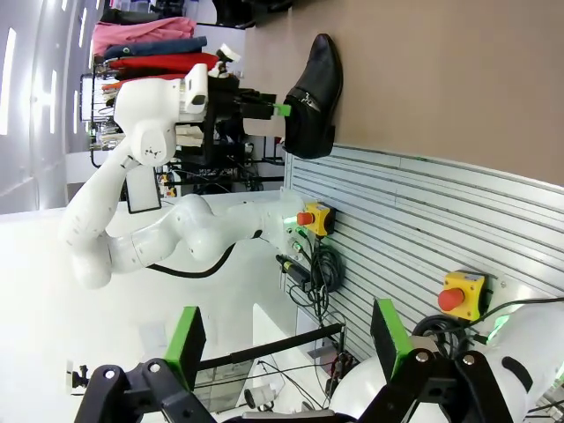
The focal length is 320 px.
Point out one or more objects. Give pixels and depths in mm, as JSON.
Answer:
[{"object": "shoe", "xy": [315, 94], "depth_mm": 608}, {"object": "ribbed panel", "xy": [414, 211], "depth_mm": 662}]

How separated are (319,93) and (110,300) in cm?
115.3

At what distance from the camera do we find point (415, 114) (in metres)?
0.472

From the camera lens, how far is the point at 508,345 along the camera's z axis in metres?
0.335

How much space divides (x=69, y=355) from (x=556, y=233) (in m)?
1.672

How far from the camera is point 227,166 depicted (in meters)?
3.321

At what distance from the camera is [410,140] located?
0.492 m

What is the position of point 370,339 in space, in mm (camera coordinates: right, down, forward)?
(245, 339, 825)

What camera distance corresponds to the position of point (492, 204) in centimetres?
49.1

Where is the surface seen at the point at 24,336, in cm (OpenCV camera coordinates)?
(-110.9, 51.2, 98.8)

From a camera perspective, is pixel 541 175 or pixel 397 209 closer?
pixel 541 175

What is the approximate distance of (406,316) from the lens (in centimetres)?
70.3

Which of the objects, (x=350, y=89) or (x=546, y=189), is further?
(x=350, y=89)

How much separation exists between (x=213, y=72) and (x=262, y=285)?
4.492 feet

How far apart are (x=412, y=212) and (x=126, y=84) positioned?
64.4 centimetres

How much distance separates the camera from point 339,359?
87.6 centimetres

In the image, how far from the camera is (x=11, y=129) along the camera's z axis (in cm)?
269.8

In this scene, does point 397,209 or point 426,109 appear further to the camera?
point 397,209
